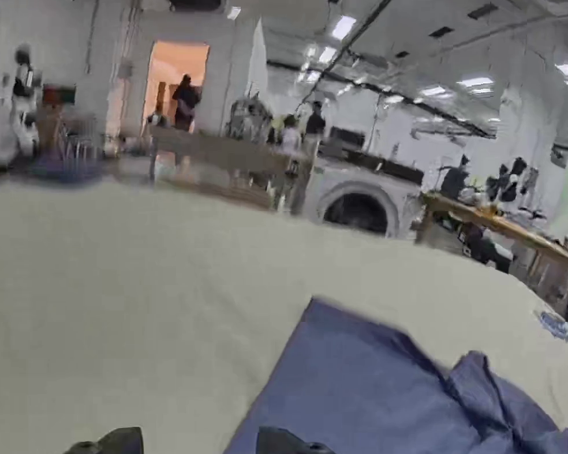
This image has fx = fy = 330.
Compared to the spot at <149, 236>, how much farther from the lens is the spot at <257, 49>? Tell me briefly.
225 in.

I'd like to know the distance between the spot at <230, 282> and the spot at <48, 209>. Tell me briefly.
Close to 19 in.

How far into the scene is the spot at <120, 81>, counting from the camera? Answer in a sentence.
Its depth is about 217 in.

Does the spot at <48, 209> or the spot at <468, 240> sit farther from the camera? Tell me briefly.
The spot at <468, 240>, I'd say.

